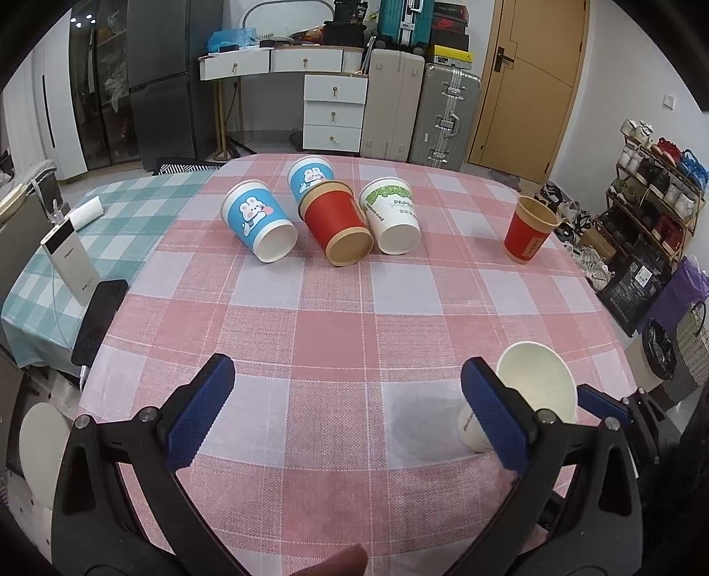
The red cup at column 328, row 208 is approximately 6 centimetres in width.
